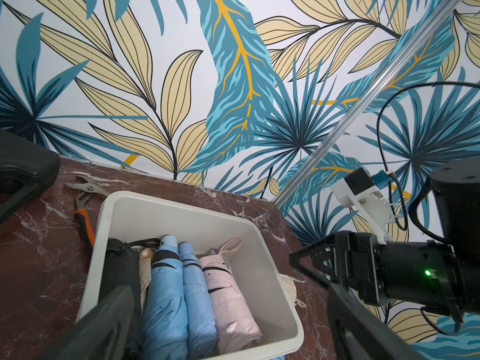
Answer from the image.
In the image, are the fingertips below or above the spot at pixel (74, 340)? The fingertips appear above the spot at pixel (74, 340) in the image.
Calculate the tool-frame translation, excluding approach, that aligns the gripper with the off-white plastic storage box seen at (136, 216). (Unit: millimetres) Go 144 millimetres to the left and 106 millimetres down.
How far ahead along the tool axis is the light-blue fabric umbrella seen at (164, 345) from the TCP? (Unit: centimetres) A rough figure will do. 7 centimetres in the pointing direction.
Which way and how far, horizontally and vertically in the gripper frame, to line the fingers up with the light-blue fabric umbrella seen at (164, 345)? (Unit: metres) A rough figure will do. To line the gripper up with the light-blue fabric umbrella seen at (164, 345) in its own frame, it should move 0.08 metres to the left and 0.19 metres down.
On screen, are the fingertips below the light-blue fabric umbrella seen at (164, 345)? Nope.
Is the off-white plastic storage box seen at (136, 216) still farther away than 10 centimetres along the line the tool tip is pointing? yep
